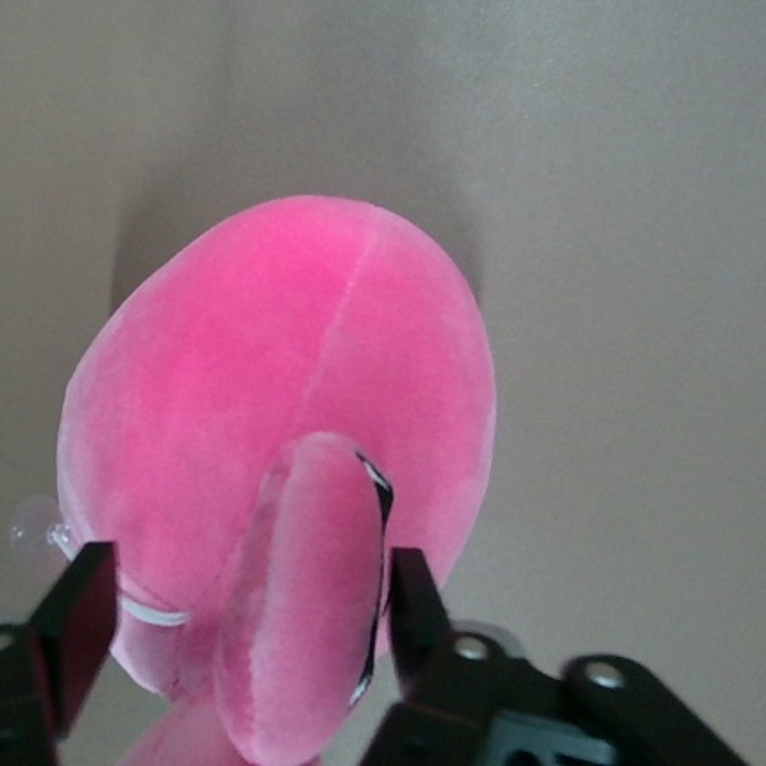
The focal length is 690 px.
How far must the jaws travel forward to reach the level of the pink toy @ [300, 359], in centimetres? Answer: 1.1 centimetres.
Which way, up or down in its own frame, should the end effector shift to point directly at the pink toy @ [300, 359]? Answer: Up.
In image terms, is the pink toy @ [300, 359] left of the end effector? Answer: No.
